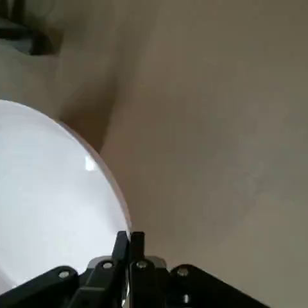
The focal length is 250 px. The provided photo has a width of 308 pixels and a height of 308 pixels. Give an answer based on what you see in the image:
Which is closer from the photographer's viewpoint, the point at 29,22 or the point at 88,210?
the point at 88,210

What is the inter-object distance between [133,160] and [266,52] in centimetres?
15.5

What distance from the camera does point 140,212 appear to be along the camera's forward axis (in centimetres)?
28.0

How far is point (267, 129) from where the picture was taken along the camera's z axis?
0.766 feet

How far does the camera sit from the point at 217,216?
27.4 centimetres

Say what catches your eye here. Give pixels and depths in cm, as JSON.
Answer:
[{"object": "IKEA plate", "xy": [36, 193], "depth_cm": 17.9}]

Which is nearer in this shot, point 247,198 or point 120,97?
point 120,97

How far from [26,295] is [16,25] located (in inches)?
8.40

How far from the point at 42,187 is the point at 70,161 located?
0.04 metres

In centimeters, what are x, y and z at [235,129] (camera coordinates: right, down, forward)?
(7.6, -2.3, 23.6)

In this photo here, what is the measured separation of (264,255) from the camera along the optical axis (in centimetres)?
28.8

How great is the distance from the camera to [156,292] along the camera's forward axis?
82 mm

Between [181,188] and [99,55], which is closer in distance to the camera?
[99,55]

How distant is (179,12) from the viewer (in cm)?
20.4

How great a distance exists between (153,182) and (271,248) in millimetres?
157

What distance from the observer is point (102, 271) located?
0.10m

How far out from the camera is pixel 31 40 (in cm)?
21.2

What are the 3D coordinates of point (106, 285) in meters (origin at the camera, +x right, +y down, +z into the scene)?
(-0.018, 0.050, 0.094)
